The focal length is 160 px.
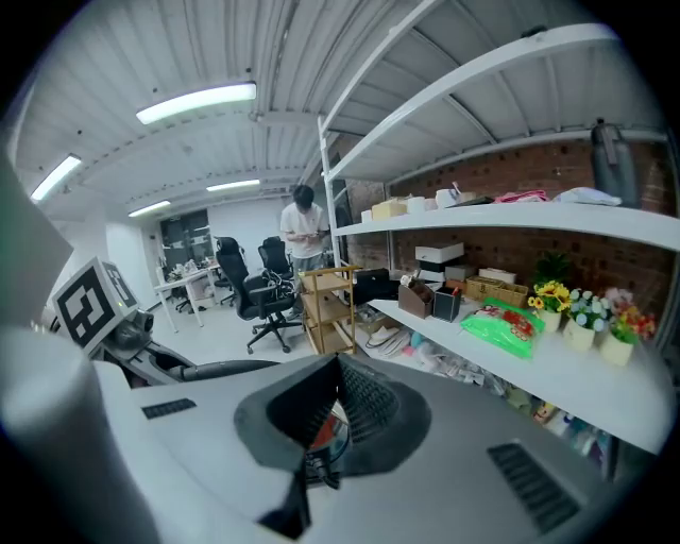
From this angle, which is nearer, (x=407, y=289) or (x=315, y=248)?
(x=407, y=289)

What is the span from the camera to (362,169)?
98.2 cm

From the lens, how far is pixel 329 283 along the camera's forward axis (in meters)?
1.089

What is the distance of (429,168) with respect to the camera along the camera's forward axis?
912 millimetres

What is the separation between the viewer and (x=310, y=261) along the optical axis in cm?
177.7

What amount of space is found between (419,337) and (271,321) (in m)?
1.406

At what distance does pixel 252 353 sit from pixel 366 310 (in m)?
1.187

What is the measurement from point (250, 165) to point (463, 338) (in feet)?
14.521

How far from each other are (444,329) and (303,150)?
3.833 metres

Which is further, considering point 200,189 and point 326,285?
point 200,189

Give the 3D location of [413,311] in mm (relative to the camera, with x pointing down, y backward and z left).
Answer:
(145, -654, -326)

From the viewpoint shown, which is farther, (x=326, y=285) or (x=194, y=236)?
(x=194, y=236)

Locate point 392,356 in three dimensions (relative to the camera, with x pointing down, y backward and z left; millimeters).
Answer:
(511, -966, -353)

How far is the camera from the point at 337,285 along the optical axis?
3.354 feet

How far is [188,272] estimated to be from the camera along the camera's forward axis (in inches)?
89.41

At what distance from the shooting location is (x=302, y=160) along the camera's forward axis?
328.0cm

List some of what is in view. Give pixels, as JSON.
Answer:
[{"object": "shelf", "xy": [554, 387]}, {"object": "green packet", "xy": [500, 325]}]

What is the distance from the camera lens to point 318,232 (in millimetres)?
1651
